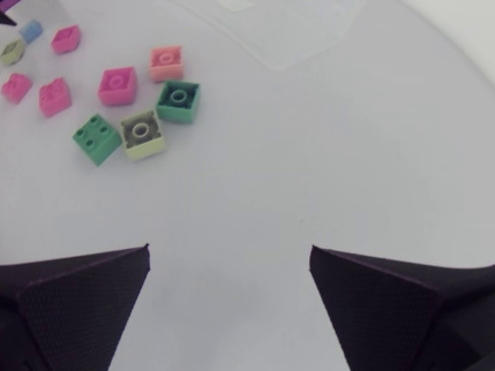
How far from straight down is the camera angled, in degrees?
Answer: 22
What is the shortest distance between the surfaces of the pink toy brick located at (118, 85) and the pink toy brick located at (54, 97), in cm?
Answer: 3.8
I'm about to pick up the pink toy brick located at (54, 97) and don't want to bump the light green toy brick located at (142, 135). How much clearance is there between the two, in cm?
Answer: 7.8
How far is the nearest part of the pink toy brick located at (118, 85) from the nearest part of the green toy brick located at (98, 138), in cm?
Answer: 2.3
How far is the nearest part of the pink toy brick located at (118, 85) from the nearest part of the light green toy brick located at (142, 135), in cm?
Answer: 2.8
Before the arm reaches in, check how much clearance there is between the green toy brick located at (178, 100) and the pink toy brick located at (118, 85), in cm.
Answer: 2.8
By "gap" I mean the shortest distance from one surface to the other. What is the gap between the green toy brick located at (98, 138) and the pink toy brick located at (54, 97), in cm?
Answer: 5.1
